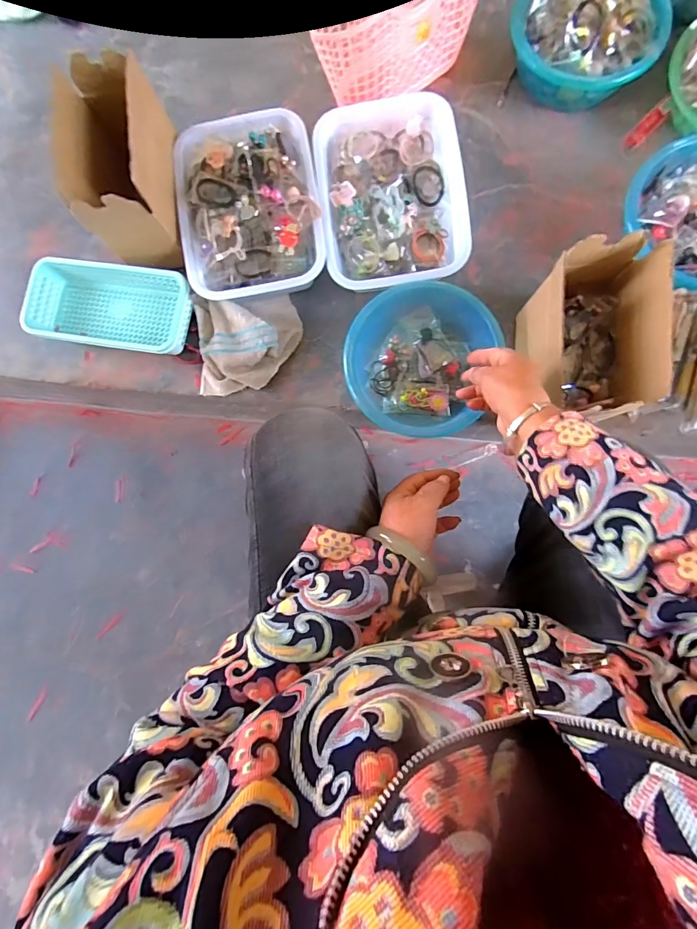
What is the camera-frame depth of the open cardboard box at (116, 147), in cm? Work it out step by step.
Opposite edges: (115, 51), (125, 263)
Real size across the view ≈ 31.9 cm
Apparent size = sqrt((125 - 115)^2 + (263 - 51)^2) = 212 px
Focal length ≈ 410 px
Distance from the camera = focal length * real size / apparent size = 410 * 31.9 / 212 = 61.7 cm
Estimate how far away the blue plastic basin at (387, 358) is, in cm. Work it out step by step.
Opposite edges: (343, 345), (504, 344)
Real size across the view ≈ 24.3 cm
Apparent size = sqrt((504 - 343)^2 + (345 - 344)^2) = 161 px
Distance from the camera = focal length * real size / apparent size = 410 * 24.3 / 161 = 61.9 cm
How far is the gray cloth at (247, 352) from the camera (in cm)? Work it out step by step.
Opposite edges: (198, 333), (303, 333)
Real size across the view ≈ 16.8 cm
Apparent size = 303 - 198 = 105 px
Distance from the camera = focal length * real size / apparent size = 410 * 16.8 / 105 = 65.6 cm
